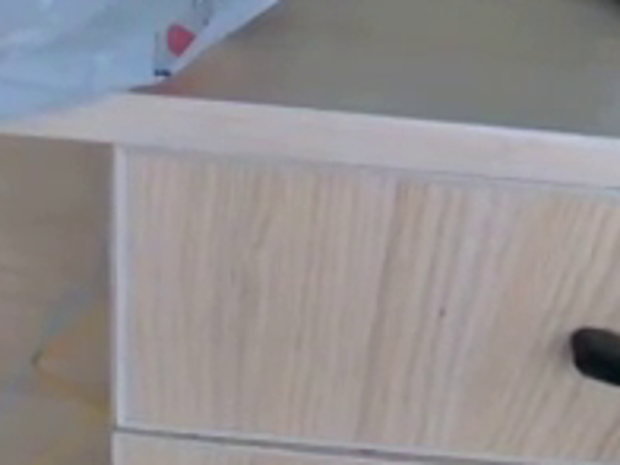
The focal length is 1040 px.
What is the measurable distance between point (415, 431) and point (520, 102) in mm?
147

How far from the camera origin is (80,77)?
0.265 m

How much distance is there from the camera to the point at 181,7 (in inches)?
10.40

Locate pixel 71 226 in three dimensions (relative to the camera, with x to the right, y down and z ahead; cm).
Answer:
(-20.8, -0.4, 87.9)

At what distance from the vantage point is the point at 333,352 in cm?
38.3

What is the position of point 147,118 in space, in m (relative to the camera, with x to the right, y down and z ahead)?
(-0.051, -0.035, 0.317)

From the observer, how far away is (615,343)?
1.208 feet

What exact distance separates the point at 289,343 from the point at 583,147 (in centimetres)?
12.9

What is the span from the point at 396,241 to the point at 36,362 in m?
0.704

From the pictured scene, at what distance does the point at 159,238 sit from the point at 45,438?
75.2cm

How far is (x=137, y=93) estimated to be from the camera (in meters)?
0.311

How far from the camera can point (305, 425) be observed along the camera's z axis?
408mm

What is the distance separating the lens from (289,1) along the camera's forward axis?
1.169ft

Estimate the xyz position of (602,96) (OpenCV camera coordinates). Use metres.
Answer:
(0.094, -0.044, 0.336)

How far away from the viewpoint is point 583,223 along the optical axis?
34.1 centimetres

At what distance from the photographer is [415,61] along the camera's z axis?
33.8 cm
